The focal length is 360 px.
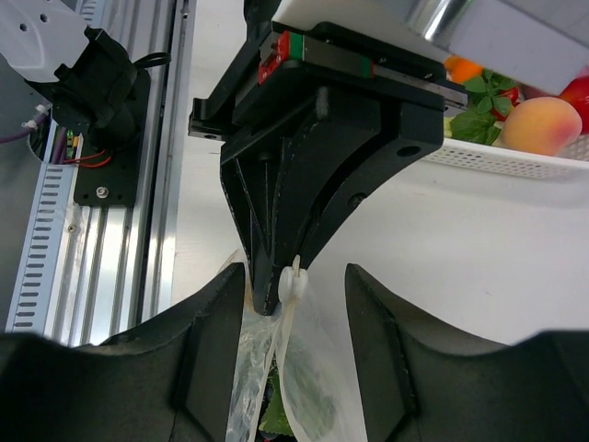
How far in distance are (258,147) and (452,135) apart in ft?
1.336

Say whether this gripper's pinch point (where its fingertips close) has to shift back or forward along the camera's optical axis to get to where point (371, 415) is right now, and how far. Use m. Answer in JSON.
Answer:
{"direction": "back", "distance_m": 0.050}

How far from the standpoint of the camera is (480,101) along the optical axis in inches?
18.24

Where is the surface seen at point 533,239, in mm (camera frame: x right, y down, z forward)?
(319, 20, 484)

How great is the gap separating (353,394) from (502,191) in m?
0.341

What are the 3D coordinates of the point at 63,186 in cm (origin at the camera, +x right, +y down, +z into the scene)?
(-29.1, -4.8, 44.3)

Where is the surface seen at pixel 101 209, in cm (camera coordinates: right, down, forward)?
(-24.1, -1.9, 43.8)

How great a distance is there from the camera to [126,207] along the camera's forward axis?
1.449 ft

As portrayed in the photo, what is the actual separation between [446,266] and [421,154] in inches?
14.69

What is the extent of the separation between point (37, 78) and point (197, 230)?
0.215 meters

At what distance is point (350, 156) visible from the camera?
133mm

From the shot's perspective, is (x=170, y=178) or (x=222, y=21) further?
(x=222, y=21)

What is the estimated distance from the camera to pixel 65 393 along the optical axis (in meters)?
0.040

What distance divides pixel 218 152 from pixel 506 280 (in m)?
0.412

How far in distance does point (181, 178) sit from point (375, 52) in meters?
0.394

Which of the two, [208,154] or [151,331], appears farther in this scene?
[208,154]

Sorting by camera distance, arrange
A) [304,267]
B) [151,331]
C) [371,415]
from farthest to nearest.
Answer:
[304,267] > [371,415] > [151,331]

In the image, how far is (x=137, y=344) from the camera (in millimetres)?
67

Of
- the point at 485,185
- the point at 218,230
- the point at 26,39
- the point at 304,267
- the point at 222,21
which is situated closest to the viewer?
the point at 304,267

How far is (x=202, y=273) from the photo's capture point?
428mm

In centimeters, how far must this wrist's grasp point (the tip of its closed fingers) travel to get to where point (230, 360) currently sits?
4.6

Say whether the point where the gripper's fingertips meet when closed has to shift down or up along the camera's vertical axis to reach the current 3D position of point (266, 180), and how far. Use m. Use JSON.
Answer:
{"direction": "up", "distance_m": 0.039}

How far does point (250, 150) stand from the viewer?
0.150 m

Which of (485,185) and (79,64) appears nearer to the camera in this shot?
(79,64)

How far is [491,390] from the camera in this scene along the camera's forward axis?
0.145 ft

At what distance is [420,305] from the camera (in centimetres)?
44.3

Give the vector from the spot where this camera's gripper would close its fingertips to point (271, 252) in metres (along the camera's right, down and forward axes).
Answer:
(-0.010, -0.007, 0.011)
